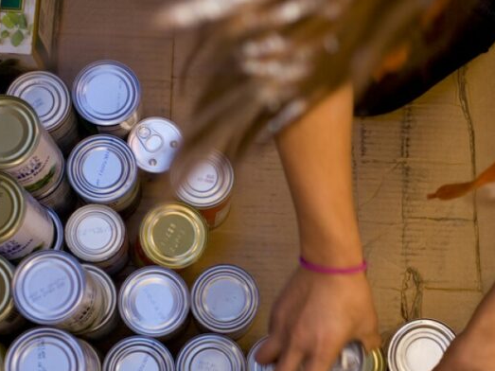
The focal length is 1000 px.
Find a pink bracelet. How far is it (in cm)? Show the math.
Pixel: (334, 269)
Edge pixels: (301, 267), (367, 270)
Size in the image = √((367 - 301)² + (270 - 267)²) = 66 px
Actual size ≈ 5.1 cm
Depth = focal length × actual size / size in the image = 1000 × 5.1 / 66 = 77.3 cm
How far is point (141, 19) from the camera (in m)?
1.162
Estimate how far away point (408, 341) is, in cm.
99.9
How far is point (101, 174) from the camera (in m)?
1.000
